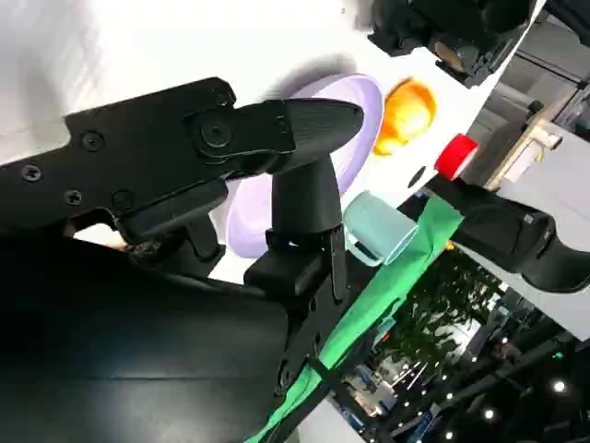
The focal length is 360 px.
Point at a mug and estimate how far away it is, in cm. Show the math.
Location: (373, 223)
Edges: (356, 256), (391, 207)
Size in pixels = sqrt((391 - 356)**2 + (256 - 207)**2) = 60 px
Real size ~ 9.0 cm
Depth = focal length * real size / size in pixels = 360 * 9.0 / 60 = 54.0 cm
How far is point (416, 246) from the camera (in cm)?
114.9
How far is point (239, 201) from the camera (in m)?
0.292
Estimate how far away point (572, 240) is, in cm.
203.6
